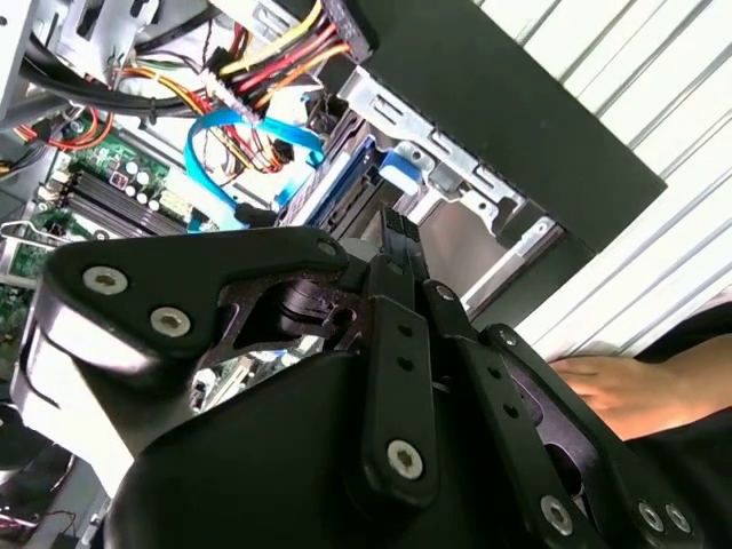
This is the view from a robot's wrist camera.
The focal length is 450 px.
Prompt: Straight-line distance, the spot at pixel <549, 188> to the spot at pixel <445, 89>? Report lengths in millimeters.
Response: Best guess: 54 millimeters.

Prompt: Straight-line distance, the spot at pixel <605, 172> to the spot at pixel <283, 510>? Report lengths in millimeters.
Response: Best guess: 159 millimeters.

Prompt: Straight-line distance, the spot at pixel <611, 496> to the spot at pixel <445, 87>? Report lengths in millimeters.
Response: Best guess: 123 millimeters.

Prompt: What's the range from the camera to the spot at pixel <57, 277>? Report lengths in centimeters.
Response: Roughly 6.7 centimeters from the viewpoint.

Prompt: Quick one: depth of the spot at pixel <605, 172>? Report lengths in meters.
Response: It's roughly 0.164 meters from the lens.

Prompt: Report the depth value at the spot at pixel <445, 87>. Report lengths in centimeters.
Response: About 14.8 centimeters from the camera.

